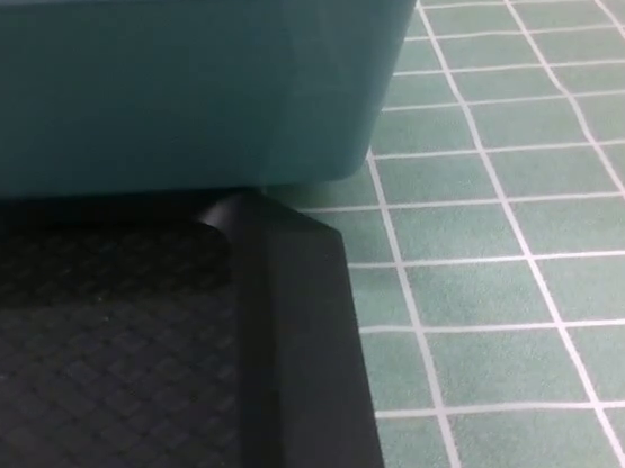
the surface at column 437, row 395 observed depth: 33.1 centimetres.
distance camera to the surface at column 108, row 186: 39.4 centimetres.
the surface at column 108, row 186–the surface at column 437, row 395 distance: 15.3 centimetres.
